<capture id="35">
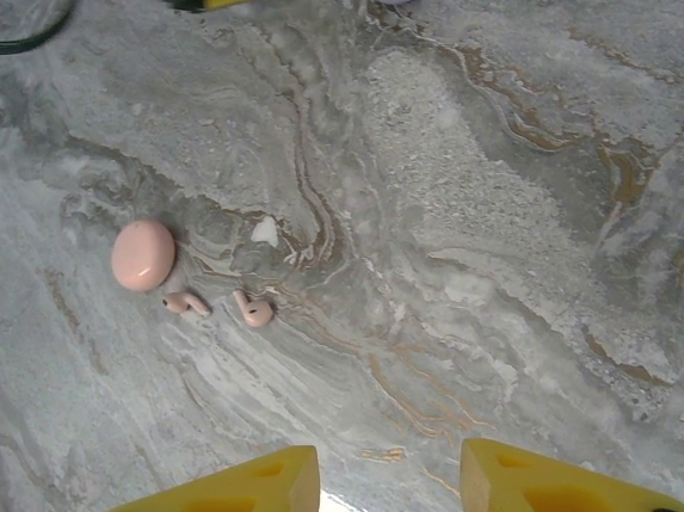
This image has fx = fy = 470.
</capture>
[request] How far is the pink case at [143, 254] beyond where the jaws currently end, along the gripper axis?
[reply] 212 mm forward.
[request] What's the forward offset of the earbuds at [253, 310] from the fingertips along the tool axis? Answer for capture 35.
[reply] The earbuds at [253, 310] is 166 mm ahead.
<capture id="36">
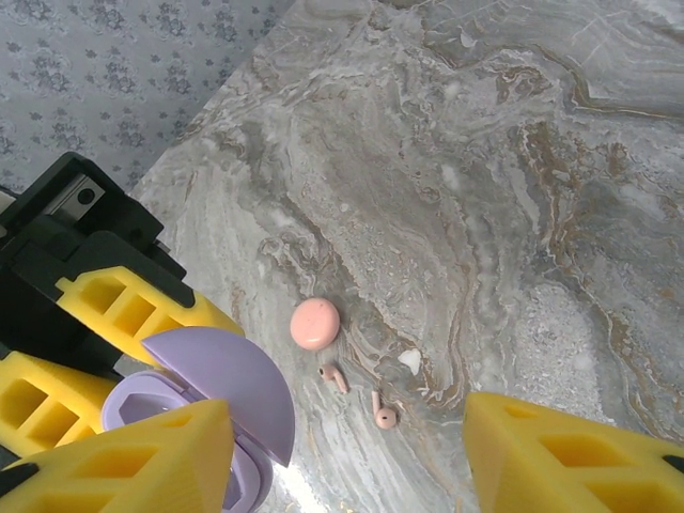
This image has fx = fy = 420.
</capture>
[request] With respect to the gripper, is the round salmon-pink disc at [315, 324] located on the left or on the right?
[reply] Left for the round salmon-pink disc at [315, 324].
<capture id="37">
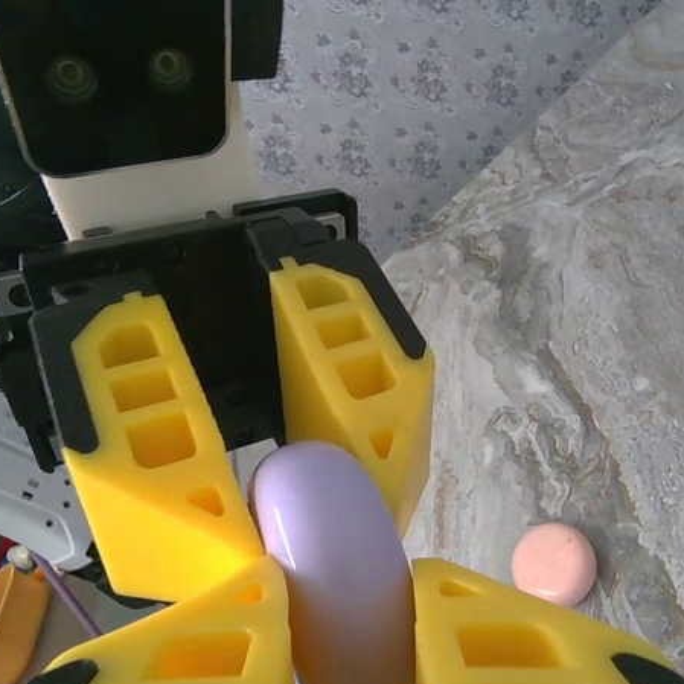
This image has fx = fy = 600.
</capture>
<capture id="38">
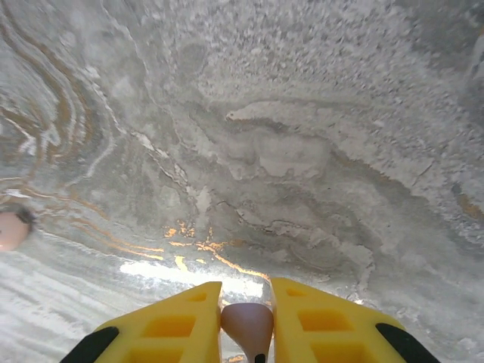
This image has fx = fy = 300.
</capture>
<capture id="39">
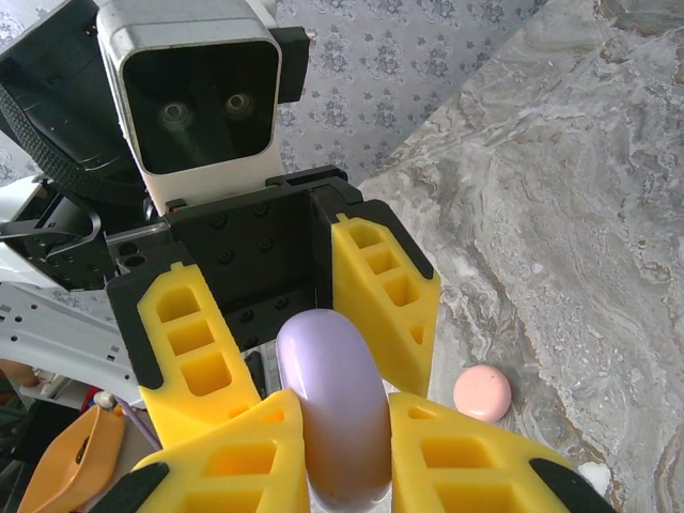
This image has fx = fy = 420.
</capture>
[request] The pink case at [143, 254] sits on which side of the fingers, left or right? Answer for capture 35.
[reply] I'd say left.
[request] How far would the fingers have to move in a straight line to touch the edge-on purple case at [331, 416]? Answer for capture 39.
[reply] I'd put it at 16 mm.
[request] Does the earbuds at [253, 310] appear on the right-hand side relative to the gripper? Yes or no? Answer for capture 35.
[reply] no
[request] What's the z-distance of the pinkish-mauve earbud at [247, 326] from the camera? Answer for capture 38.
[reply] 84 mm.
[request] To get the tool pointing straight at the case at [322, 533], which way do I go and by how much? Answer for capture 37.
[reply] 4 mm left and 15 mm up, then it's aligned.
